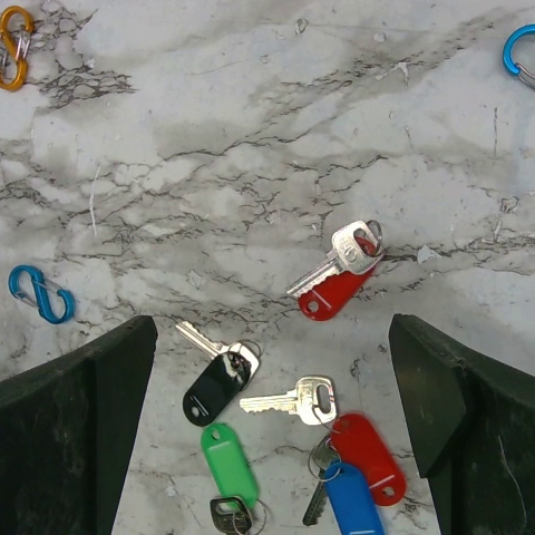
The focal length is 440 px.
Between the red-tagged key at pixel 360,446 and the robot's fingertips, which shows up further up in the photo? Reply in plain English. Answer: The robot's fingertips are further up in the photo.
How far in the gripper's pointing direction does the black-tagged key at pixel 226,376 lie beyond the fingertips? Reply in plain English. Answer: Still 2.5 cm.
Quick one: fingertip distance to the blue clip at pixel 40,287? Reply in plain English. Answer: 19.2 cm from the fingertips.
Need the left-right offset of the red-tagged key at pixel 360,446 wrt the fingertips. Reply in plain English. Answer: 4.0 cm to the right, approximately.
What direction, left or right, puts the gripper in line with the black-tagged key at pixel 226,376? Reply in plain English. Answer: The answer is left.
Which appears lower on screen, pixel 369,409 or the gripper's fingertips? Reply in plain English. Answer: In the photo, pixel 369,409 appears lower than the gripper's fingertips.
